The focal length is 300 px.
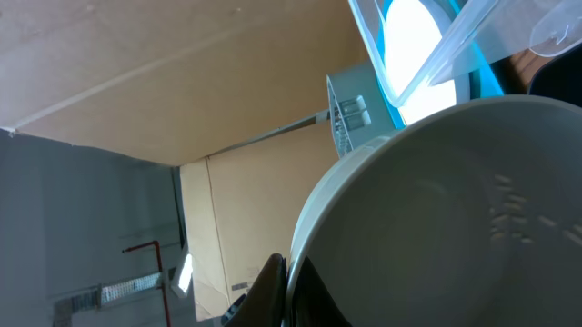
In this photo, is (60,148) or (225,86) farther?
(60,148)

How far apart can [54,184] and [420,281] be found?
3.07 metres

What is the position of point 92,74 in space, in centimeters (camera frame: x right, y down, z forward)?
(-35.7, -15.9, 53.2)

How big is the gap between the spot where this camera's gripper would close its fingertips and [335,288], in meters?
0.04

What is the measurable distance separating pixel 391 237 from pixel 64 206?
3.04 m

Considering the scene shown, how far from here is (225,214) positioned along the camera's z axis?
4.066 ft

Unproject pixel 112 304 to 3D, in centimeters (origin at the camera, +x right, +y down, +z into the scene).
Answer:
(-152.7, 123.7, 253.4)

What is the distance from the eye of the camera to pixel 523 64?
8.45 inches

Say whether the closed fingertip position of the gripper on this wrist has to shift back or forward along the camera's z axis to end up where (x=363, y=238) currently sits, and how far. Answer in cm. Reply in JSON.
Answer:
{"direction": "forward", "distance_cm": 3.6}

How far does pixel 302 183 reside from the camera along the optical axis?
1216mm

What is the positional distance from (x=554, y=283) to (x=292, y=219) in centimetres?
110.2

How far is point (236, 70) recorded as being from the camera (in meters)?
0.66

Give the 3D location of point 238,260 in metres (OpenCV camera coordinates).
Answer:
(-0.204, 0.403, 1.211)

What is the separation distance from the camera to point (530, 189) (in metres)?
0.12

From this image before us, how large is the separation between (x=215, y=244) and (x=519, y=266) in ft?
3.99

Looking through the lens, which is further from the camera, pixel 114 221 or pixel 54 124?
pixel 114 221

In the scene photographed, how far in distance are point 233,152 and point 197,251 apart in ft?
1.46

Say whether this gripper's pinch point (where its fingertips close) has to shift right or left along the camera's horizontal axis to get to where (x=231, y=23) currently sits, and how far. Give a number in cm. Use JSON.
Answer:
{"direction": "left", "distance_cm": 10.1}

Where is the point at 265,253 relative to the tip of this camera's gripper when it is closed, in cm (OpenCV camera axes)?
(-9.5, 33.8, 110.4)

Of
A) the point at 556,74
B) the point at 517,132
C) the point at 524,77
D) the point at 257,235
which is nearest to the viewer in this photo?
the point at 517,132

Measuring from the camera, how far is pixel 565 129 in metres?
0.09

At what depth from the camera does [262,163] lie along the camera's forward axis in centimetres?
124.5

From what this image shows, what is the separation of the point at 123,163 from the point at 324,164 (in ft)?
8.12

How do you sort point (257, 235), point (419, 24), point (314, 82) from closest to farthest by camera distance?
point (419, 24) → point (314, 82) → point (257, 235)

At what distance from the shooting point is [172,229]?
122.03 inches

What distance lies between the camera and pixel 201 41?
541 millimetres

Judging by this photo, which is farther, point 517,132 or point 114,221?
point 114,221
